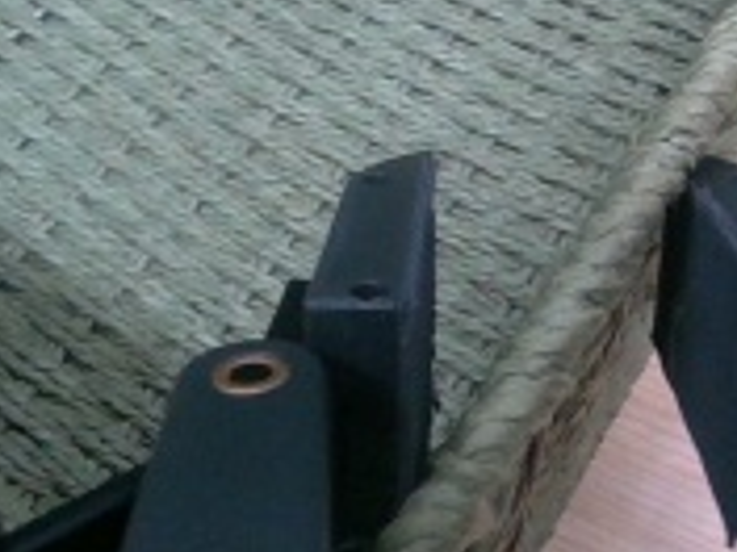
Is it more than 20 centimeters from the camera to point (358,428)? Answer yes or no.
No
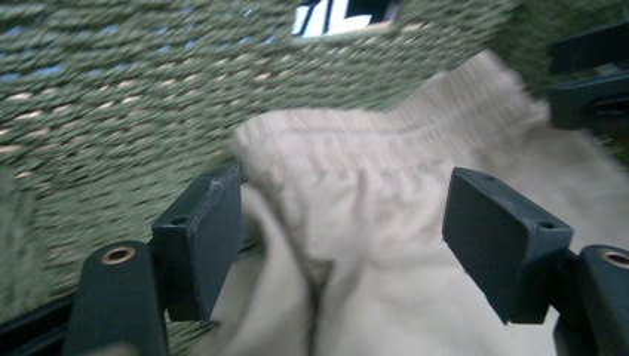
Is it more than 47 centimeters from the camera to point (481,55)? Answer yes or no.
No
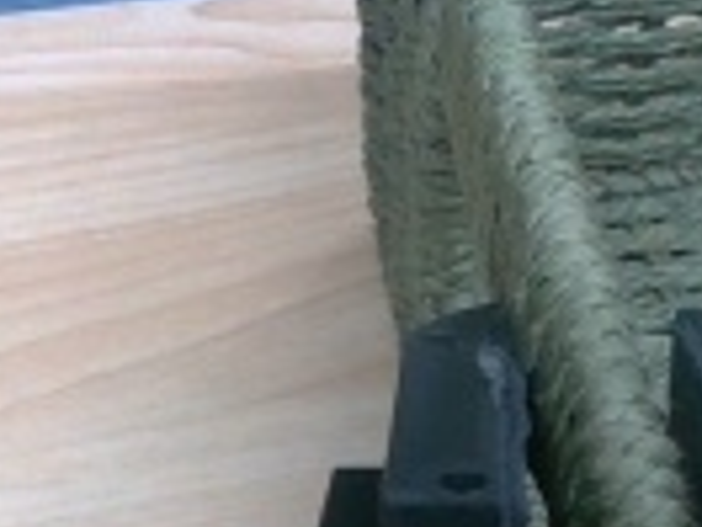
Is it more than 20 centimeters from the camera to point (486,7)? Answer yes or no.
No
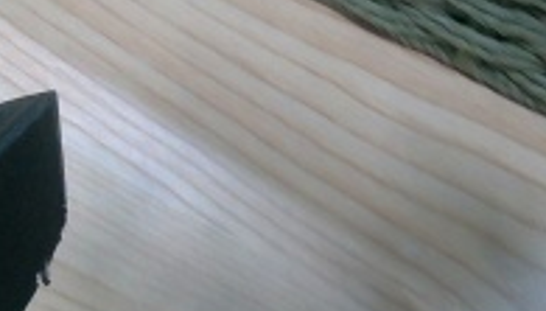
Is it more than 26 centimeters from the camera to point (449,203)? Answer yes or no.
No
